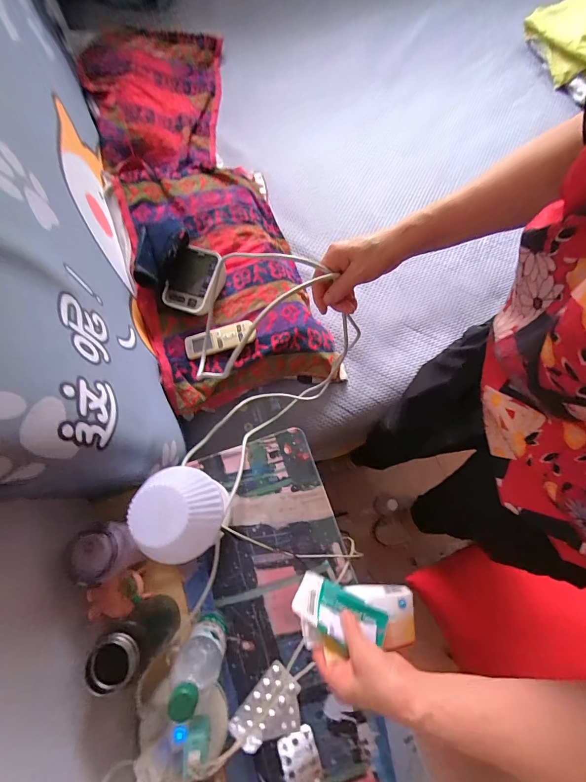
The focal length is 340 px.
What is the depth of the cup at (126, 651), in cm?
50.6
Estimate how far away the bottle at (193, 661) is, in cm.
48.9
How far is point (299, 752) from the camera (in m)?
0.530
